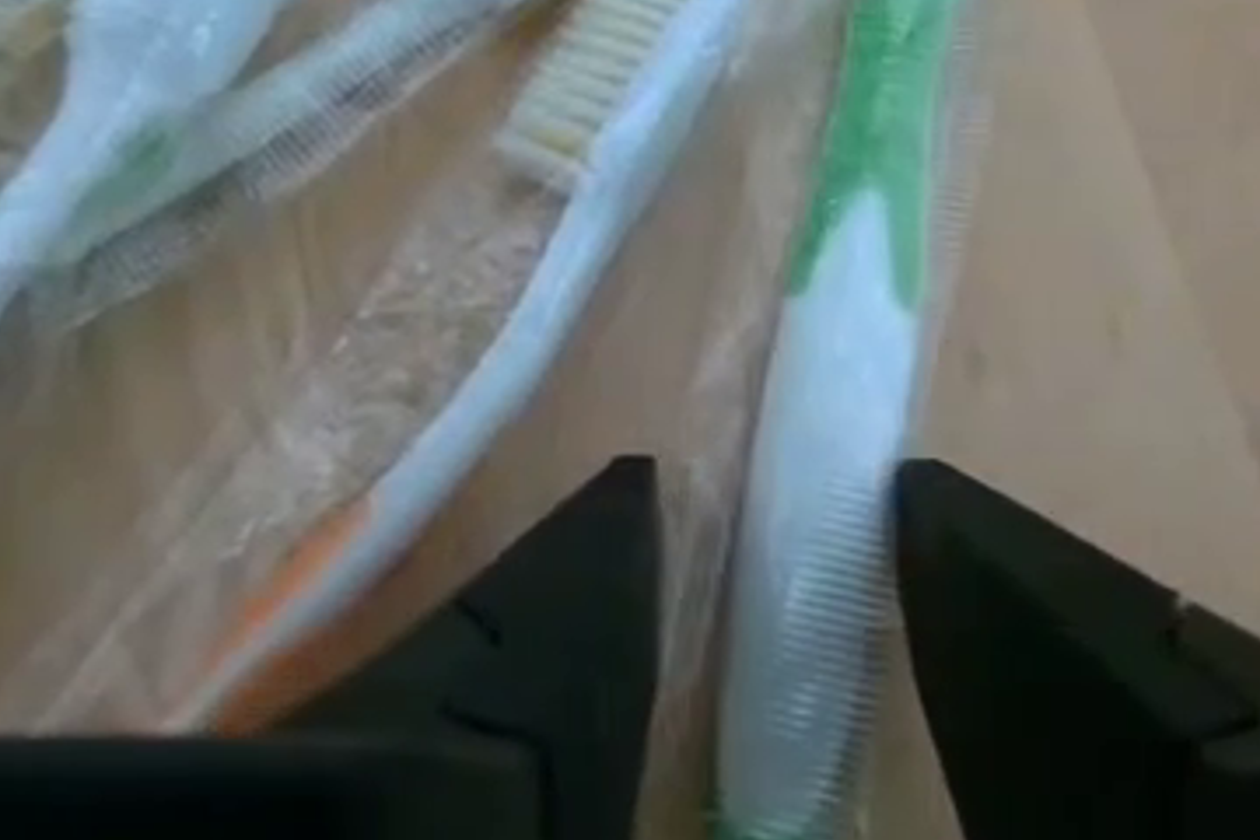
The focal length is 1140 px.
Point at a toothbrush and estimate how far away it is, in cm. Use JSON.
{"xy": [810, 589], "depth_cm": 9.9}
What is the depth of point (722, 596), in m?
0.10
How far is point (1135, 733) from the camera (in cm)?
6.2
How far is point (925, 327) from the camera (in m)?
0.11
